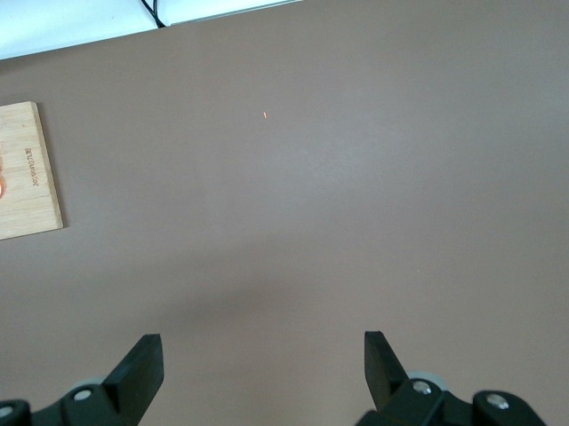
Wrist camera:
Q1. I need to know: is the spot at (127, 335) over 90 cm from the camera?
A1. nope

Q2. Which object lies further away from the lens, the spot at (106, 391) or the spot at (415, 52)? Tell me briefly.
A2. The spot at (415, 52), I'd say.

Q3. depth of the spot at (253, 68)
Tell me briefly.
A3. It's roughly 63.3 cm from the lens.

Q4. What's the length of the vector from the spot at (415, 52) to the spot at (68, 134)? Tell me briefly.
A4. Around 66.3 cm.

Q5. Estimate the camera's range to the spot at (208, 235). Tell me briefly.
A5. Estimated at 64.4 cm.

